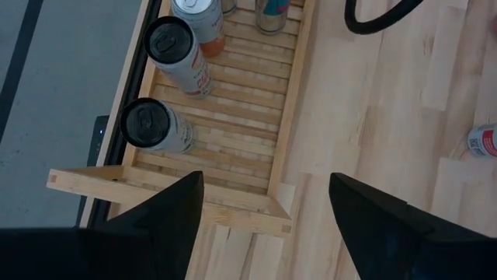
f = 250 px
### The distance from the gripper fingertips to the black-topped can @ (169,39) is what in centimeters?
23.3 cm

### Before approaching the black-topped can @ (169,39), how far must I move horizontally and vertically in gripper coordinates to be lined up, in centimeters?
left: 9.9 cm, up: 6.8 cm

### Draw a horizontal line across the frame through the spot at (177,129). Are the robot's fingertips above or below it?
below

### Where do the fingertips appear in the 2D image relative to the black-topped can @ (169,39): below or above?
below

